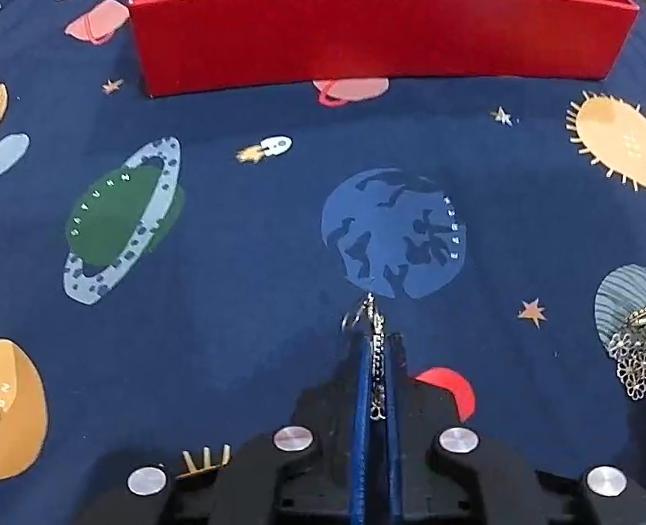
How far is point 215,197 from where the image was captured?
0.17m

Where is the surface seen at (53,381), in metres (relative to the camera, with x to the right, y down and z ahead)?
(-0.087, 0.039, 0.132)

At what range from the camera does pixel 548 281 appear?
15.5 centimetres

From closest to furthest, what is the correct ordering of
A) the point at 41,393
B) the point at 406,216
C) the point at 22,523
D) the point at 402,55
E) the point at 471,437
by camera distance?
1. the point at 471,437
2. the point at 22,523
3. the point at 41,393
4. the point at 406,216
5. the point at 402,55

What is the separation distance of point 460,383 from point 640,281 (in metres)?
0.09

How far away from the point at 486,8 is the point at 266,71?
0.10 meters

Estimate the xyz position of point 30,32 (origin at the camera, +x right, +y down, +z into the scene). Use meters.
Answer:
(-0.192, -0.139, 0.236)

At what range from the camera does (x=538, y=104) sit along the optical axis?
20.2cm

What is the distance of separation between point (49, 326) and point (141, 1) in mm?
123

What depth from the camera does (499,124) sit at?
0.635 feet

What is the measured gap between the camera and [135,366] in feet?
0.45

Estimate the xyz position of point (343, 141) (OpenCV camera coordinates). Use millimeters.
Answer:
(8, -48, 185)

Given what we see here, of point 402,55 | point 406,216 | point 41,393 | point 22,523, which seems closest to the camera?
point 22,523

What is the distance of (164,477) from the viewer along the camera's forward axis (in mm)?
72

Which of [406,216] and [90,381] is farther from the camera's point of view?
[406,216]

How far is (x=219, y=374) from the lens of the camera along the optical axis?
13.7cm

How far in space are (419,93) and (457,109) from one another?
1.9 cm

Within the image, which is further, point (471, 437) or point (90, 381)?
point (90, 381)

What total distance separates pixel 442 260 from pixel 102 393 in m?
0.12

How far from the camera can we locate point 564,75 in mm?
213

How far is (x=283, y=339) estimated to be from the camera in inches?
5.65

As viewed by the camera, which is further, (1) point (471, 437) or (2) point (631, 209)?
(2) point (631, 209)

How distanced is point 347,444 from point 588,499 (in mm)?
43
